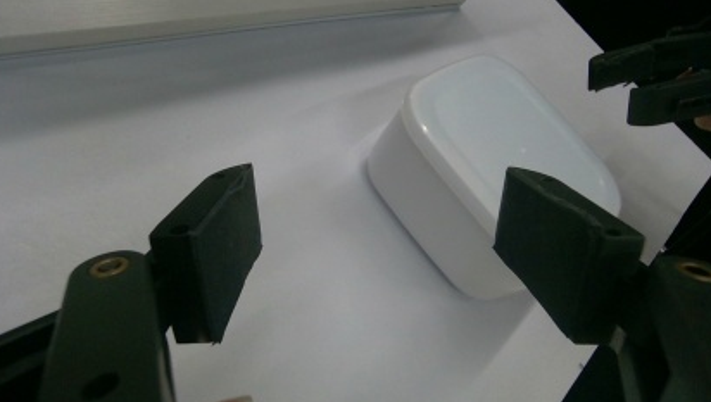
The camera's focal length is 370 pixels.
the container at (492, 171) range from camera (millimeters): 181
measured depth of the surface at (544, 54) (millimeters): 416
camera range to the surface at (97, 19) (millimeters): 187
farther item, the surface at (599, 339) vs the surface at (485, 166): surface at (485, 166)
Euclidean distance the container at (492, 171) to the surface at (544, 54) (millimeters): 315
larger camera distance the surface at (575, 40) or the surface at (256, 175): surface at (575, 40)
